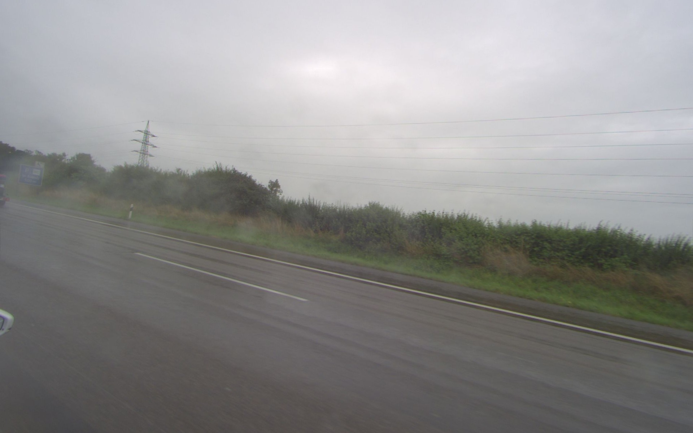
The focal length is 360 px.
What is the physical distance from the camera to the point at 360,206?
21.8 metres

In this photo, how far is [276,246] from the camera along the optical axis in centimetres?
1765

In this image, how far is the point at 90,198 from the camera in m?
35.4

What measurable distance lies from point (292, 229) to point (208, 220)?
7.33 m

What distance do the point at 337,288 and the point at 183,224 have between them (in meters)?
20.0

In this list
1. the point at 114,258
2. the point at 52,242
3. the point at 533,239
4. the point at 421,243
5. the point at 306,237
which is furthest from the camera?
the point at 52,242

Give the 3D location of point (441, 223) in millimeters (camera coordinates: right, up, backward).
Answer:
(4875, 131, -18583)

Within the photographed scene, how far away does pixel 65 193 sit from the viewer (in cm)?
3814

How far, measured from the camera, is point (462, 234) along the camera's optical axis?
17.0 metres

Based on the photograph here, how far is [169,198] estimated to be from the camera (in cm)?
3078

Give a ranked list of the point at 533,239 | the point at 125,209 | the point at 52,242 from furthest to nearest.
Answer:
the point at 52,242, the point at 125,209, the point at 533,239

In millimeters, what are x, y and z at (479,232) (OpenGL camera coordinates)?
(6254, -313, -16966)

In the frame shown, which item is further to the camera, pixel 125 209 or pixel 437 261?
pixel 125 209

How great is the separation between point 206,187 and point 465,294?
71.2ft

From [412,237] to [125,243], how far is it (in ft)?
42.5

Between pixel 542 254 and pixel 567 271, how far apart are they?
5.46ft

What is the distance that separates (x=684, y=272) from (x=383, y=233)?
12147 mm

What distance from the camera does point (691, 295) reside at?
12.0m

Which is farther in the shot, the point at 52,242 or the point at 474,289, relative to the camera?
the point at 52,242

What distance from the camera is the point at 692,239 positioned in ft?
44.8

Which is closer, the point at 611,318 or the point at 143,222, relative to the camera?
the point at 611,318

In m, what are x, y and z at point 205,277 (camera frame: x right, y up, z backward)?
(-3.01, -1.04, -7.53)

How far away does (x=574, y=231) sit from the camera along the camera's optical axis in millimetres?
15577
